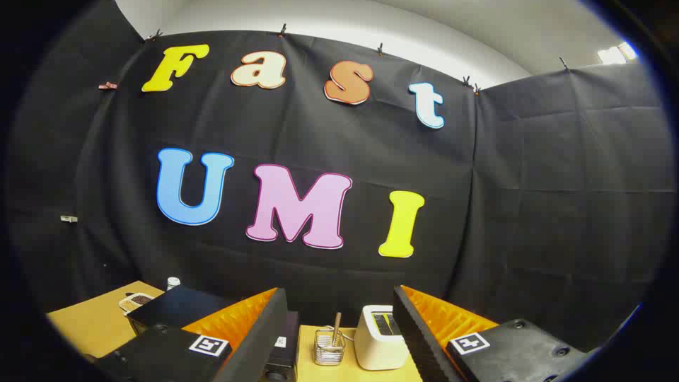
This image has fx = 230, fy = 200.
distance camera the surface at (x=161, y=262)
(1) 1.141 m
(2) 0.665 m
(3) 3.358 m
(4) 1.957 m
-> (2) 0.665 m
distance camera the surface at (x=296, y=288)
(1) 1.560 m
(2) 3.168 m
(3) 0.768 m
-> (3) 0.768 m
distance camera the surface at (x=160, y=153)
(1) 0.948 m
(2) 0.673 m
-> (2) 0.673 m
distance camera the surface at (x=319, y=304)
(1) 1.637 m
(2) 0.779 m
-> (2) 0.779 m
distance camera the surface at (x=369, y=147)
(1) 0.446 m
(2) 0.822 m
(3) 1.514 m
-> (2) 0.822 m
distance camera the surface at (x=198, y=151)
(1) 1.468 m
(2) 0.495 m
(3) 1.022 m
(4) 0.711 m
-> (4) 0.711 m
